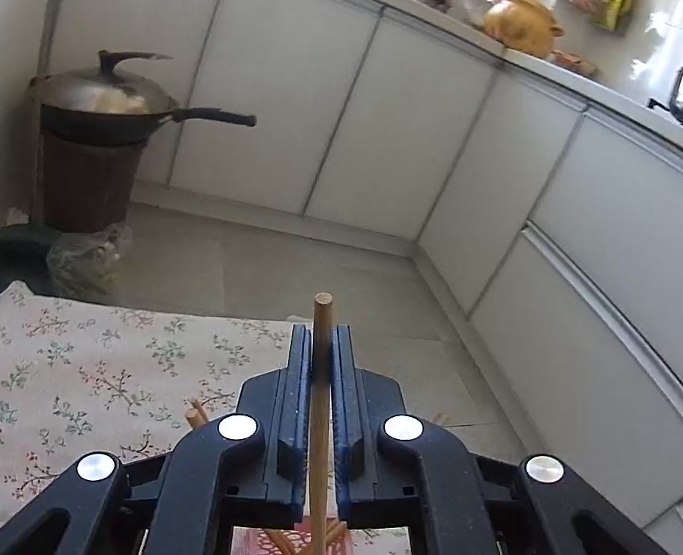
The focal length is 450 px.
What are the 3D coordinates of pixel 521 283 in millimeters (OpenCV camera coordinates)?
(444, 23, 1056)

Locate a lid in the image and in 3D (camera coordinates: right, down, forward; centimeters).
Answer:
[111,102], at (-44.6, -33.2, 75.0)

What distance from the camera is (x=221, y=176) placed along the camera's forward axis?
1.22 meters

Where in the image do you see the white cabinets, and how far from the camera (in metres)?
(310, 95), 1.129 metres

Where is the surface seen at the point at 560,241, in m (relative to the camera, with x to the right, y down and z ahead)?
(0.505, -0.073, 0.955)

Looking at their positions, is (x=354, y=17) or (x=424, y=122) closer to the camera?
(x=354, y=17)

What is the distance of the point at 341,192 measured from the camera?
1348 mm

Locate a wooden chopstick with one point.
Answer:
(321,432)

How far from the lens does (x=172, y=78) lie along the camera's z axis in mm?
1005

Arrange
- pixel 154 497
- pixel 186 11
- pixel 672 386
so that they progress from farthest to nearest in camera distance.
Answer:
1. pixel 186 11
2. pixel 672 386
3. pixel 154 497

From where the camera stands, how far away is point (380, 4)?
3.327 ft

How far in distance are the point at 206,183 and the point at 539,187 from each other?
0.90m

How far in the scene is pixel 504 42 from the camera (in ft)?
3.69

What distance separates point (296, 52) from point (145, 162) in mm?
508

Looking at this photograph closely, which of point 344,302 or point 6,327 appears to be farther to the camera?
point 344,302

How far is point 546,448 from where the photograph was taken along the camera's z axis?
898 mm

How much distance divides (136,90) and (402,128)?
29.72 inches

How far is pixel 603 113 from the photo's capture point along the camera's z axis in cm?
84.7

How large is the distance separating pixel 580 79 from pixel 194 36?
94.3 centimetres

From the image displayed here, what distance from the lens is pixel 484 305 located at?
117.9cm
